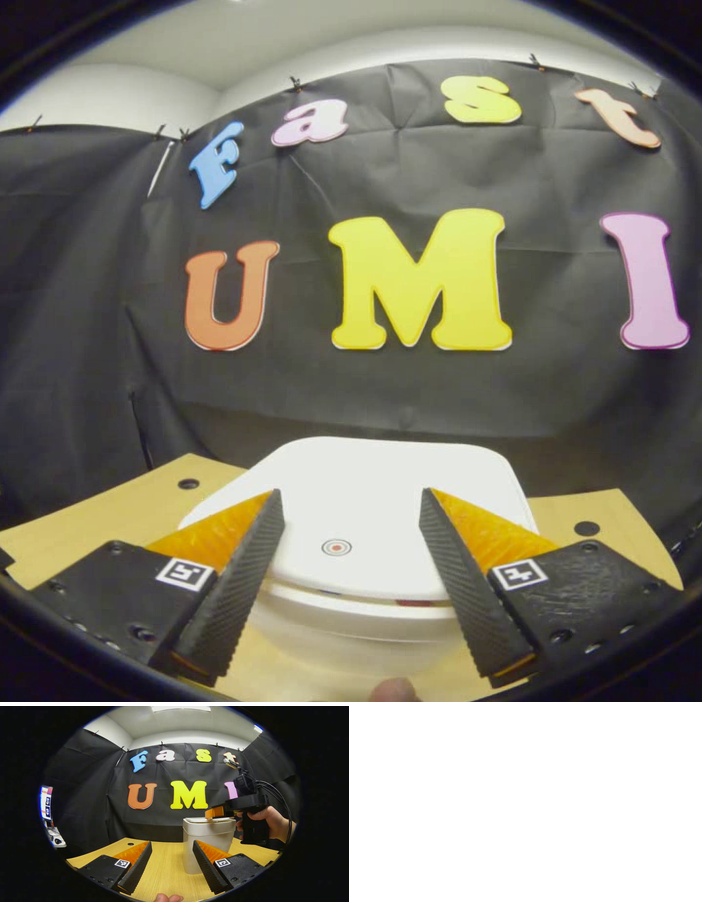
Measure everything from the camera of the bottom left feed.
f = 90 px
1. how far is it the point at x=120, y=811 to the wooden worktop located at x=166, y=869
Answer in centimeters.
69.6
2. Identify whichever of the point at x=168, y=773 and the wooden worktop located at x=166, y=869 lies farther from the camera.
point at x=168, y=773
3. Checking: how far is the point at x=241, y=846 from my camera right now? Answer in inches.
16.8
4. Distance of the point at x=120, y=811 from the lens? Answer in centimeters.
72.1
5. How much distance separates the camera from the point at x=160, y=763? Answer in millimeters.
798
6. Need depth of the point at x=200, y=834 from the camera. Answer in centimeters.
23.4
